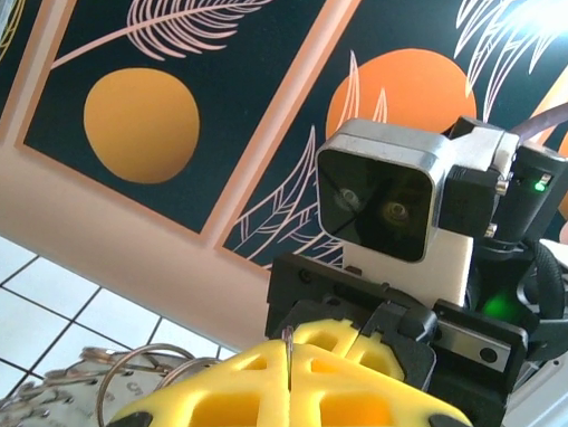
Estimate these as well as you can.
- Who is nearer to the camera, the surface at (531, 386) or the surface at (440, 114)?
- the surface at (531, 386)
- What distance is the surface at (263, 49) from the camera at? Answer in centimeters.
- about 63.1 cm
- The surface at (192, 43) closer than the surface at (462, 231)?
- nope
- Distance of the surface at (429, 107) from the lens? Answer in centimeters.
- about 65.8 cm
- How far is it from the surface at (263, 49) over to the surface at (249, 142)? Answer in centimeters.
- about 13.7 cm
